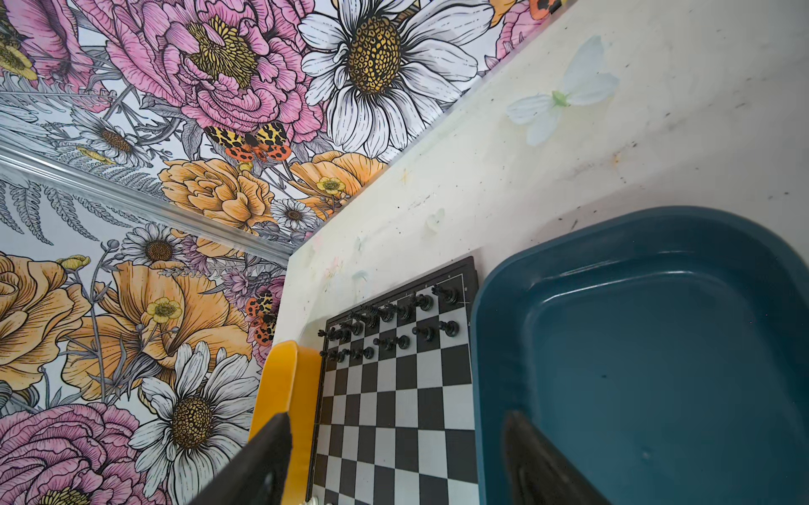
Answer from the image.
With the gripper as reference, the black chessmen near 451,328 sits to the right.
The lateral move that lines the hand up with the blue tray near 641,325 is 17.5cm right.
The remaining forward travel before the fingers are even with the black chessmen near 451,328 is 17.3cm.
